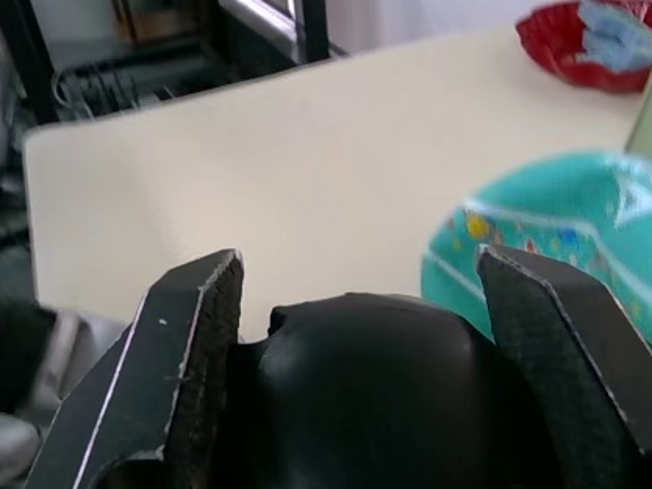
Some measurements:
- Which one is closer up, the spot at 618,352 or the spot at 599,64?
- The spot at 618,352.
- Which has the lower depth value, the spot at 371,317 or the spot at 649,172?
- The spot at 371,317.
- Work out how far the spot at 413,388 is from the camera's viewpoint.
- 7.2 cm.
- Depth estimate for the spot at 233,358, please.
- 8.4 cm.
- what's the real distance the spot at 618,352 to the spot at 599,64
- 66.6 cm.
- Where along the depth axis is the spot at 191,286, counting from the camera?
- 7.8 cm.
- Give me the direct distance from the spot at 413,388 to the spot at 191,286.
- 3.0 cm.
